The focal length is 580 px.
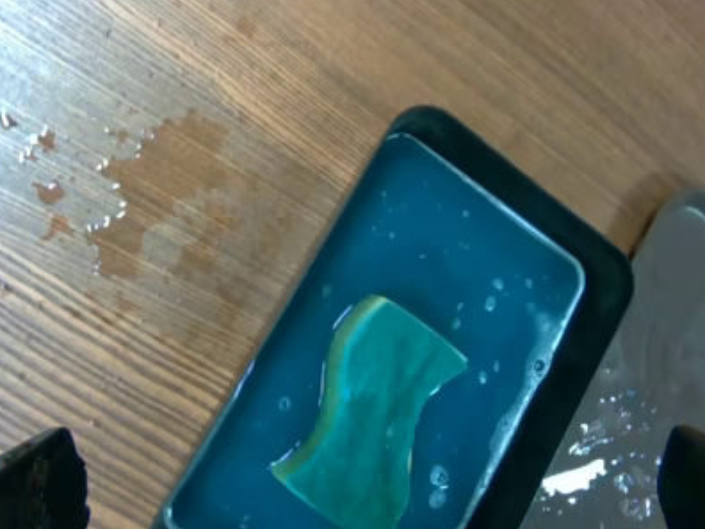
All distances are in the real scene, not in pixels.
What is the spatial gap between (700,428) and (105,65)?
0.458 m

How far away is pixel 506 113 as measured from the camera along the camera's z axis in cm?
36.3

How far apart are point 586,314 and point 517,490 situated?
11.8 cm

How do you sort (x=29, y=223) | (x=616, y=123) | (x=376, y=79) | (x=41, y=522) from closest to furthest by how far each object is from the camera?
(x=41, y=522) → (x=29, y=223) → (x=376, y=79) → (x=616, y=123)

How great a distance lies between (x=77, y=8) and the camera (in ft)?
0.940

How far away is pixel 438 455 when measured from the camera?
0.350m

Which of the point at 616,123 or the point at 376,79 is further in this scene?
the point at 616,123

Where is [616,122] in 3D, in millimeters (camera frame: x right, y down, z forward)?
(183, -98, 390)

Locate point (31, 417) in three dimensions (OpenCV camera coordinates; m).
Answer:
(-0.155, 0.074, 0.285)

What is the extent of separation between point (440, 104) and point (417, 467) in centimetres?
21.9

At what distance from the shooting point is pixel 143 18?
0.296m

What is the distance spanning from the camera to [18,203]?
0.922 ft

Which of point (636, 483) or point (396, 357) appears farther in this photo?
point (636, 483)

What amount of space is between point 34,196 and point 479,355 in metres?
0.259

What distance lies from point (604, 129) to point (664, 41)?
0.087m

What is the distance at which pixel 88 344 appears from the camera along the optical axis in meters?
0.292

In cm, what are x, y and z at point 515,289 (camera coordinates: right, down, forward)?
(10.3, 1.6, 36.2)

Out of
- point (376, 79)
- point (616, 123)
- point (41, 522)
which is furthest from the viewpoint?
point (616, 123)

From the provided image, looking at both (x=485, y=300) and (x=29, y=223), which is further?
(x=485, y=300)

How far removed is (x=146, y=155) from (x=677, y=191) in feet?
1.173

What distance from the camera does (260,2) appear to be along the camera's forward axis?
0.314 meters

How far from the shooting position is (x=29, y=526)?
0.085 meters

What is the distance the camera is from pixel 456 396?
35.3 centimetres
